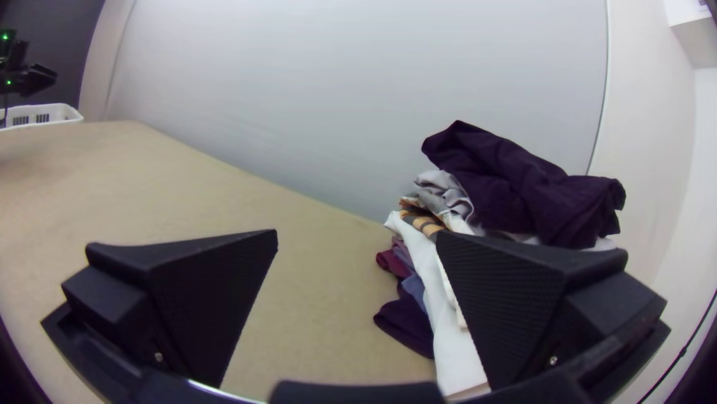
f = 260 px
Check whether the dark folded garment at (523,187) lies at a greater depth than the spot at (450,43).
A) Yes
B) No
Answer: B
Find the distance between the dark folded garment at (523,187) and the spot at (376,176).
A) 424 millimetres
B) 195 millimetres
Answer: A
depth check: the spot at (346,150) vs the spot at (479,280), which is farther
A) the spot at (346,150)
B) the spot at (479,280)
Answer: A
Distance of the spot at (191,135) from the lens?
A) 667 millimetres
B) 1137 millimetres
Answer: A
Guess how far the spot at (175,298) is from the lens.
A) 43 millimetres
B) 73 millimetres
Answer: A
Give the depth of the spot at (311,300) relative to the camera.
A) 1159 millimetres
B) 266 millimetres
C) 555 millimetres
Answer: B
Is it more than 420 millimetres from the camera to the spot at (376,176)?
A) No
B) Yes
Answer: B
